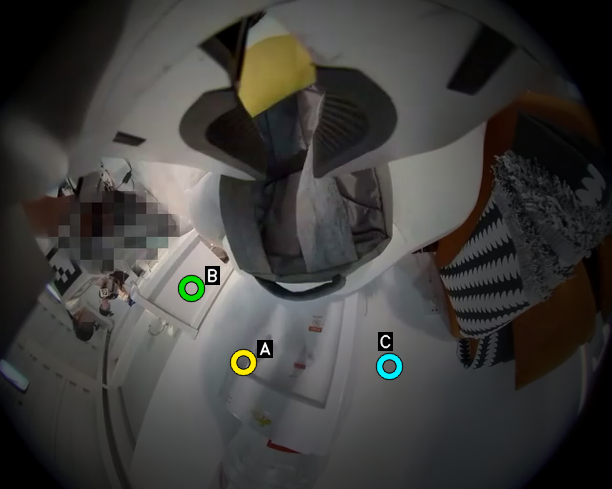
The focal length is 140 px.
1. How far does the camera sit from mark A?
29.3 cm
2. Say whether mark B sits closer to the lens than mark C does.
No
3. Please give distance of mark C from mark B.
117.6 cm
